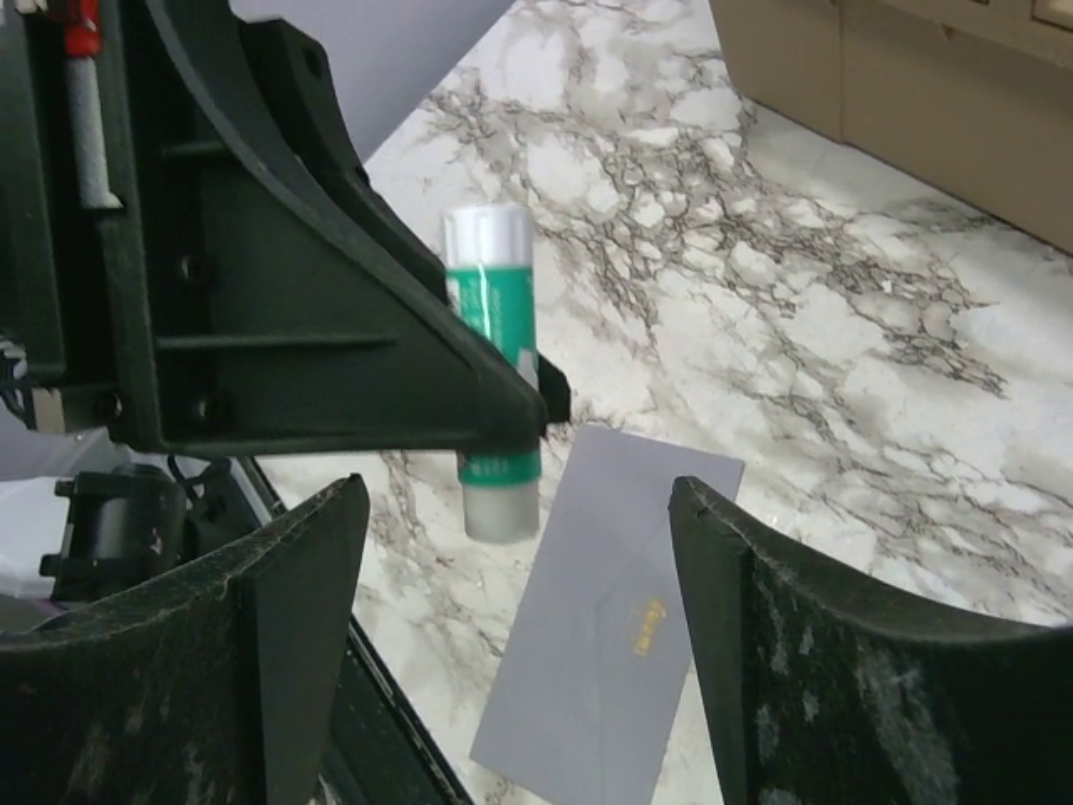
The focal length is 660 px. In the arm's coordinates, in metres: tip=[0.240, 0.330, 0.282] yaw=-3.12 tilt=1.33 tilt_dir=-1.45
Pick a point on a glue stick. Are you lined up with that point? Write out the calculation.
Glue stick: at (490, 238)
Where the gripper would land if lowered vertically: (515, 493)
Error right in the picture: about 0.009 m (as if seen from straight overhead; perspective puts the point's pixel left of the landing spot)
Error up in the picture: about 0.043 m
Picture right, in the arm's axes = (cos(yaw), sin(yaw)) = (cos(-3.12), sin(-3.12)) = (-1.000, -0.022)
Picture up, in the arm's axes = (-sin(yaw), cos(yaw)) = (0.022, -1.000)
Move = error right * picture right + error up * picture up = 0.009 * (-1.000, -0.022) + 0.043 * (0.022, -1.000) = (-0.008, -0.043) m
Target = tip + move = (0.240, 0.330) + (-0.008, -0.043) = (0.232, 0.287) m
Distance to move = sqrt((-0.008)^2 + (-0.043)^2) = 0.044 m
Lined up (within 0.02 m)? 0.044 >= 0.02, so no
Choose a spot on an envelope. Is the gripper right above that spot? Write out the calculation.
Envelope: at (590, 680)
Where the gripper would land if lowered vertically: (515, 493)
Error right in the picture: about -0.074 m (as if seen from straight overhead; perspective puts the point's pixel right of the landing spot)
Error up in the picture: about -0.025 m
Picture right, in the arm's axes = (cos(yaw), sin(yaw)) = (cos(-3.12), sin(-3.12)) = (-1.000, -0.022)
Picture up, in the arm's axes = (-sin(yaw), cos(yaw)) = (0.022, -1.000)
Move = error right * picture right + error up * picture up = -0.074 * (-1.000, -0.022) + (-0.025) * (0.022, -1.000) = (0.073, 0.027) m
Target = tip + move = (0.240, 0.330) + (0.073, 0.027) = (0.313, 0.357) m
Distance to move = sqrt(0.073^2 + 0.027^2) = 0.078 m
Lined up (within 0.02 m)? 0.078 >= 0.02, so no
